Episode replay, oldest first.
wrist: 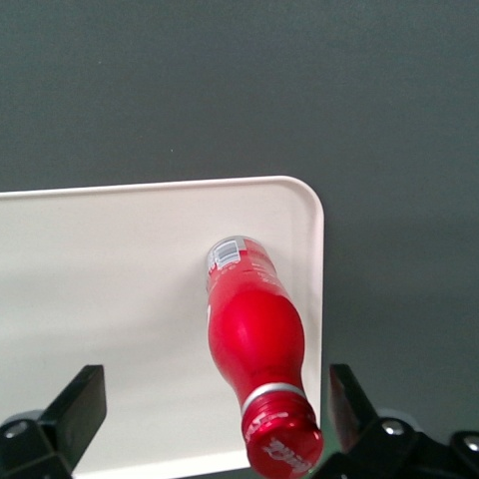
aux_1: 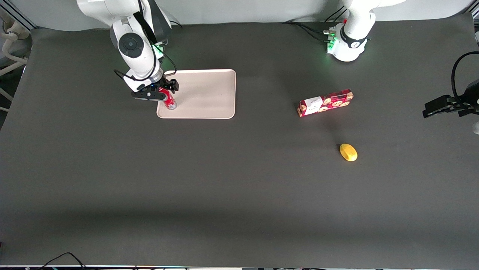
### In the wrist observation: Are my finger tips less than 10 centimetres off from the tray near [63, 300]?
no

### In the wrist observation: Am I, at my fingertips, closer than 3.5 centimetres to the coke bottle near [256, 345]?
yes

